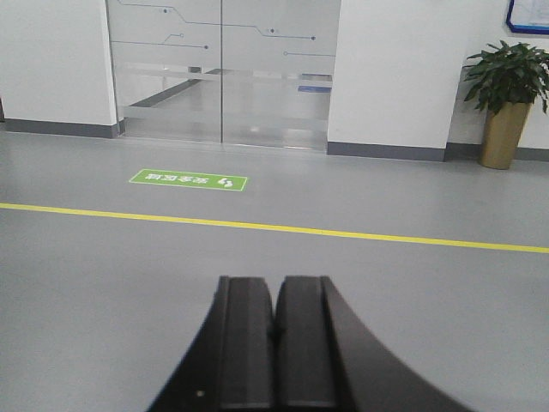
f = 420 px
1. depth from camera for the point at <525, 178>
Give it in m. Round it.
3.2 metres
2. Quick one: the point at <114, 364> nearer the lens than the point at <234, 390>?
no
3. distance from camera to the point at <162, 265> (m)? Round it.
1.9 metres
